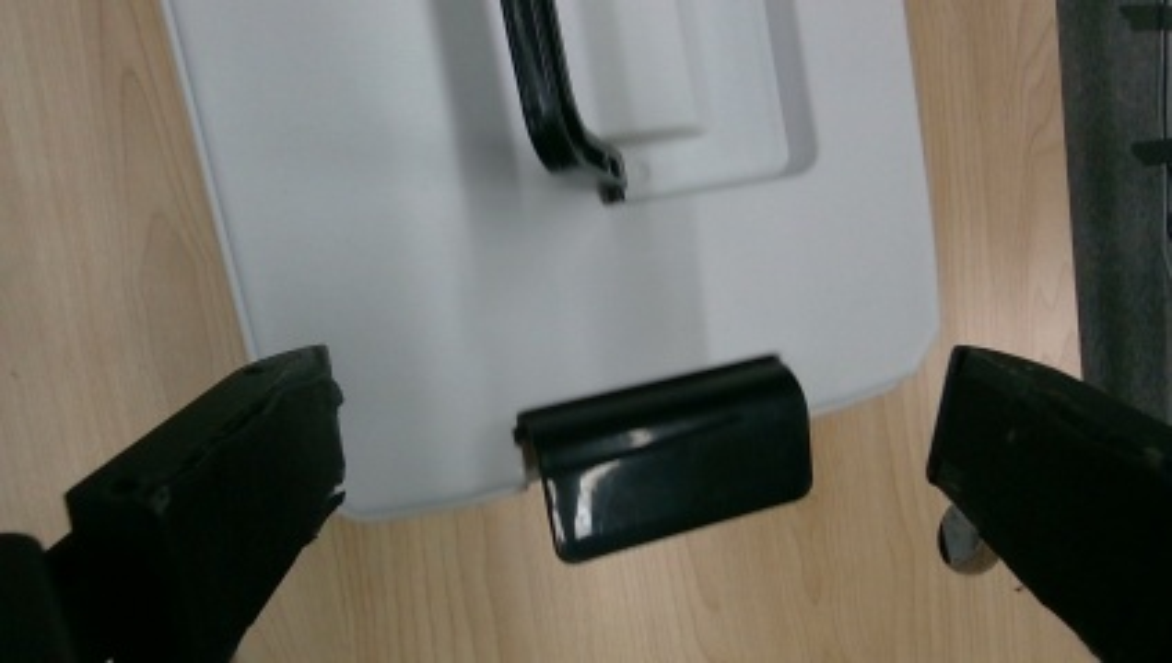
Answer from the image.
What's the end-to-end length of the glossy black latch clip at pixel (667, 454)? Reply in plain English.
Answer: In the real world, the longest dimension of the glossy black latch clip at pixel (667, 454) is about 6.6 cm.
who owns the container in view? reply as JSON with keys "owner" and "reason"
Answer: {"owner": null, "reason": "can't tell who owns it from the photo"}
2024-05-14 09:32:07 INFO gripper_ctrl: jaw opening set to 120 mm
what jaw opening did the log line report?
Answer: The log reports a jaw opening of 120 mm.
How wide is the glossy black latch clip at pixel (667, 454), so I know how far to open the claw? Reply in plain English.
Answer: The glossy black latch clip at pixel (667, 454) is roughly 3.6 cm across.
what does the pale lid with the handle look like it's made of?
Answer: It looks like molded plastic.
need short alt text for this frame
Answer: Gripper jaws over a pale lidded container
